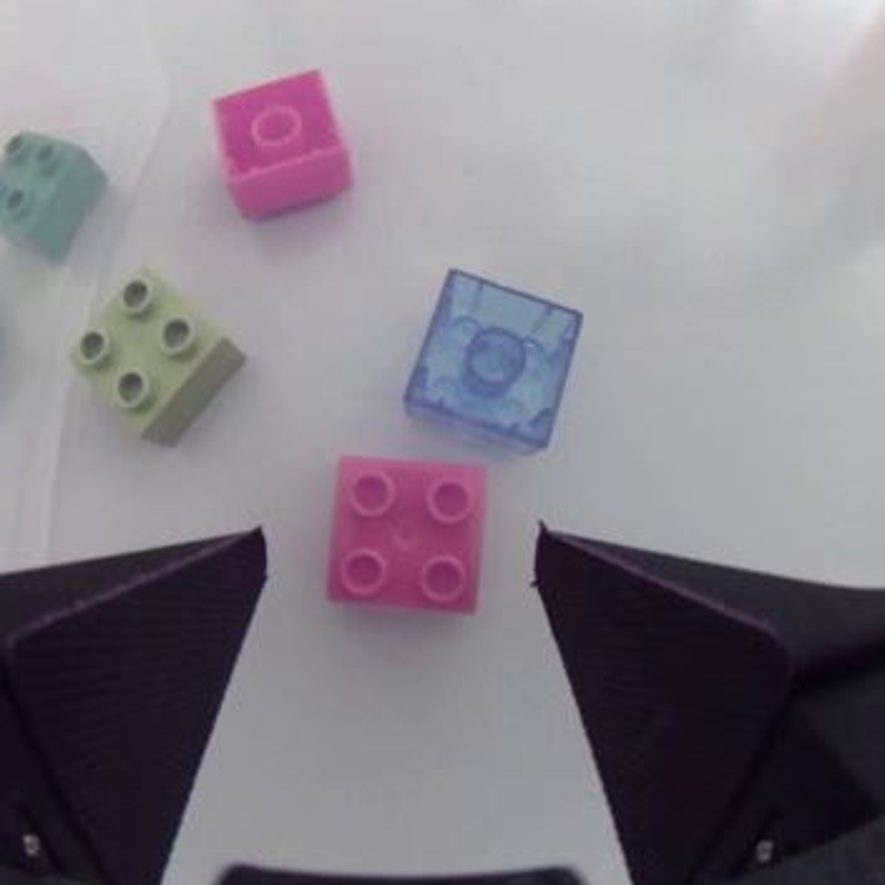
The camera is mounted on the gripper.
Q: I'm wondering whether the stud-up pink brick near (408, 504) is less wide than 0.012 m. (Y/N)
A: N
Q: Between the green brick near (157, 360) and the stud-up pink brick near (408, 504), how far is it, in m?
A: Roughly 0.066 m
